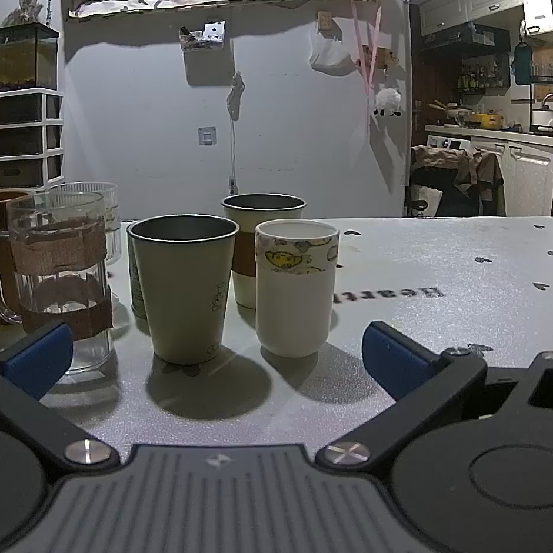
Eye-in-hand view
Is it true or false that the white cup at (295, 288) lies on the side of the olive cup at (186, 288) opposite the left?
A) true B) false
A
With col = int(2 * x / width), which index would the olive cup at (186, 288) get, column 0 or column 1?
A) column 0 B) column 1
A
